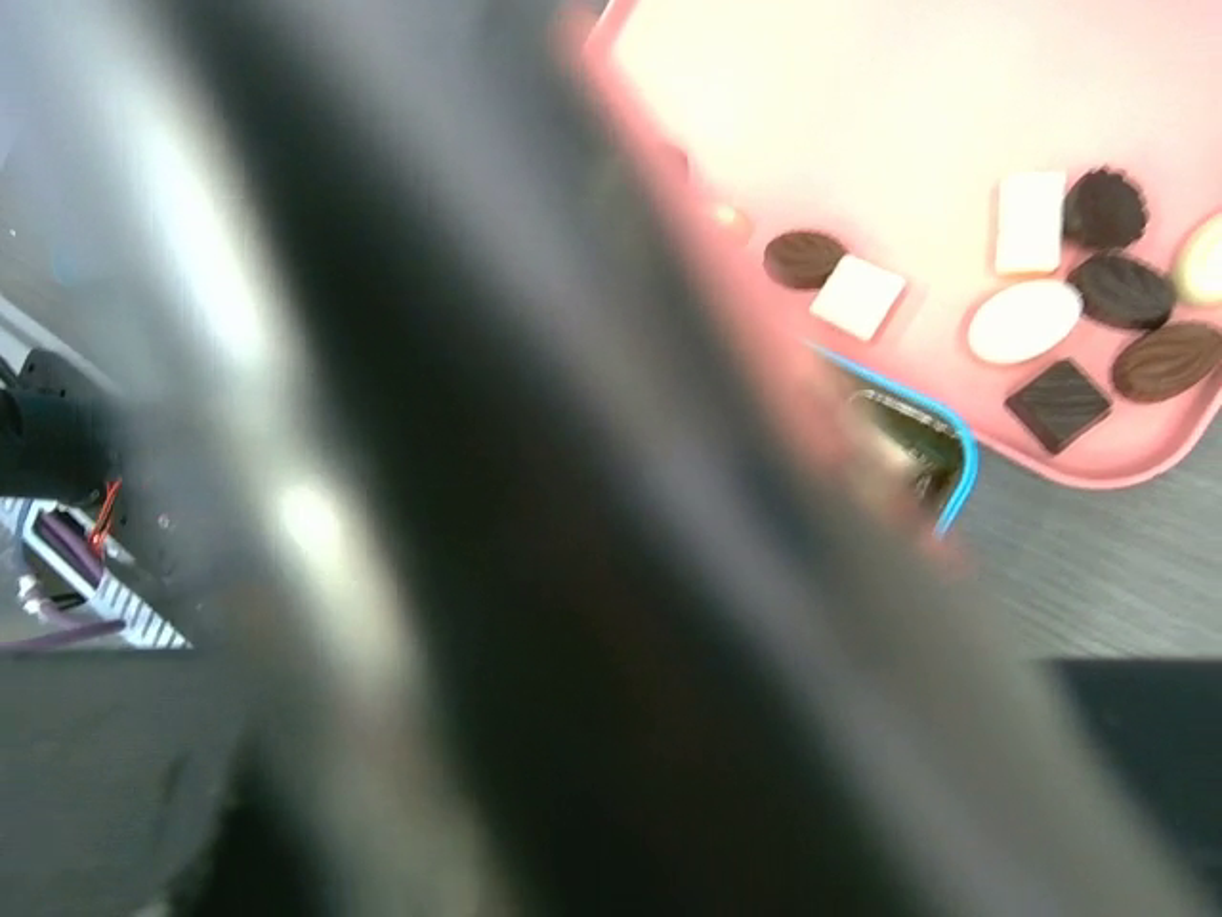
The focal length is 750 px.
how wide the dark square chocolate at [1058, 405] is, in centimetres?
Just about 2.7 cm.
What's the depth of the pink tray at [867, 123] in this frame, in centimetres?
About 31.8 cm.
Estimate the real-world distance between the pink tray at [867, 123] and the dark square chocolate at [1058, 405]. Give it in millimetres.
My estimate is 143 mm.
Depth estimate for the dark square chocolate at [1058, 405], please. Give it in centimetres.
Roughly 27.3 cm.
